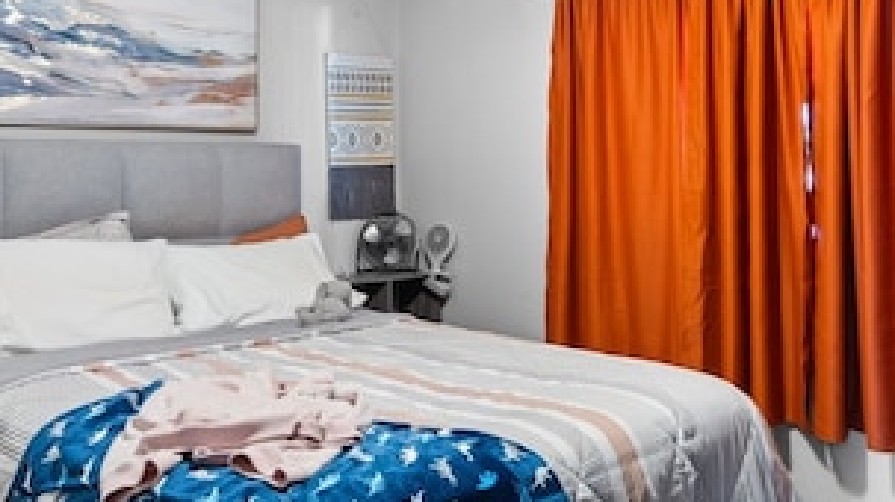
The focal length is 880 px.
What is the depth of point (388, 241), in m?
4.367
